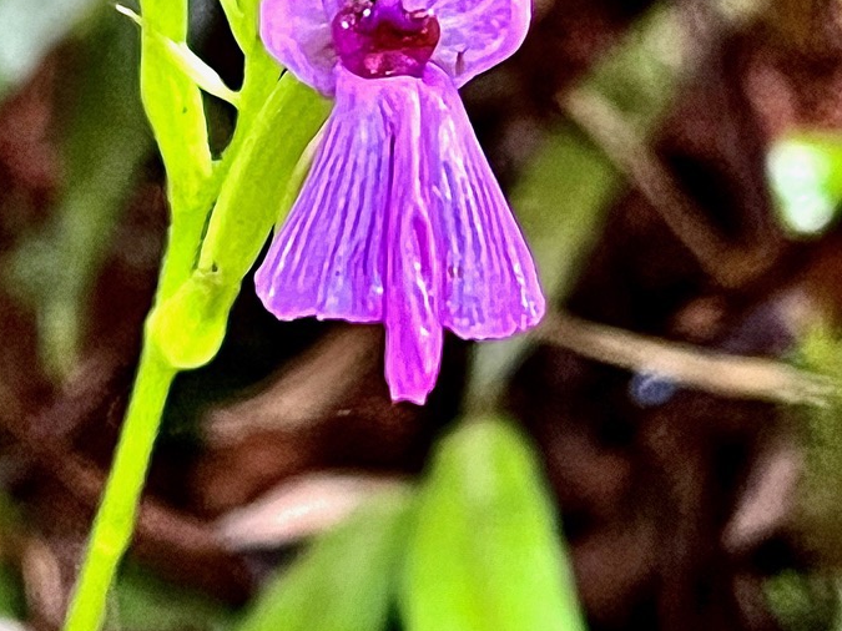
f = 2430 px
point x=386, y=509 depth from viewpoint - 7.3 in
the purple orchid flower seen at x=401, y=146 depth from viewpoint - 4.4 in
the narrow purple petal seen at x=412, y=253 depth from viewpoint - 4.4 in
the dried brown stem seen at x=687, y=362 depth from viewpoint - 7.5 in
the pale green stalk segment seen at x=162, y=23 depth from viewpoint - 4.9 in
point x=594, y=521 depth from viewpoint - 8.0 in
